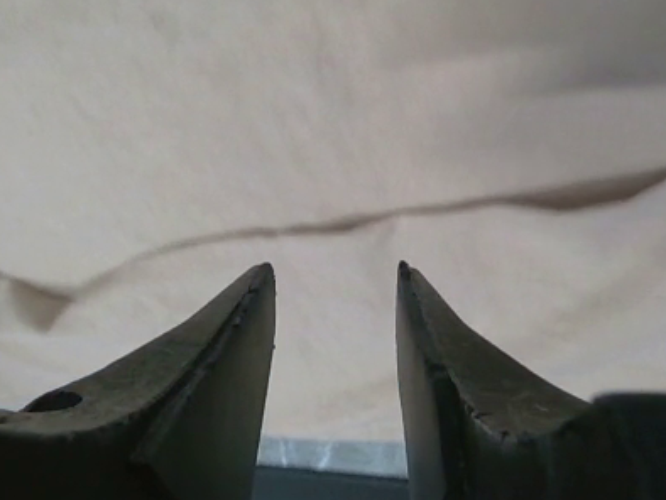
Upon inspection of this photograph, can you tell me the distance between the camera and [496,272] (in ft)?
0.720

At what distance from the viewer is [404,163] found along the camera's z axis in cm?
19.9

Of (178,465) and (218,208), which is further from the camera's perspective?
(218,208)

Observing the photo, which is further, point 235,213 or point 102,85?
point 235,213

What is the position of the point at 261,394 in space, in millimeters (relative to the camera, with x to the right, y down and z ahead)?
(-15, 30, 141)

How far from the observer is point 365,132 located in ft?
0.643

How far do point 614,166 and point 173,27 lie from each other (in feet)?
0.431

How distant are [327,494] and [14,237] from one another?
0.687 feet

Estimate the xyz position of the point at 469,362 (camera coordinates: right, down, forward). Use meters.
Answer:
(0.018, 0.015, 0.091)

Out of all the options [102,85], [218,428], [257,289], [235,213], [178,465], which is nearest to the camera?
[178,465]

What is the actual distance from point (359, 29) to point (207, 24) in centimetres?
4.6

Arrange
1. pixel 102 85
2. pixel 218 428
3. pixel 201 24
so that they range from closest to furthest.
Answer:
pixel 218 428 → pixel 201 24 → pixel 102 85

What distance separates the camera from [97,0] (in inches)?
7.61

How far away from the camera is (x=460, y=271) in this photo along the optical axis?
0.224 metres

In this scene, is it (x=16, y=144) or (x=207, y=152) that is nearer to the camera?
(x=207, y=152)

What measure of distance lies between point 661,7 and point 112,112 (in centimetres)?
16.9

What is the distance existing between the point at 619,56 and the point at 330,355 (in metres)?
0.172

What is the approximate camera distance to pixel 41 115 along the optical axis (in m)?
0.235

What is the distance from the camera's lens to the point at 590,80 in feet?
0.532

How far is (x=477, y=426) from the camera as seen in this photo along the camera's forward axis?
6.4 centimetres

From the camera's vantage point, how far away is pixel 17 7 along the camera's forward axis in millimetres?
205

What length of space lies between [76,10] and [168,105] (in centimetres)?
3.9

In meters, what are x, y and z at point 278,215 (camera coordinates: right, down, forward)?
(-0.019, -0.012, 0.233)
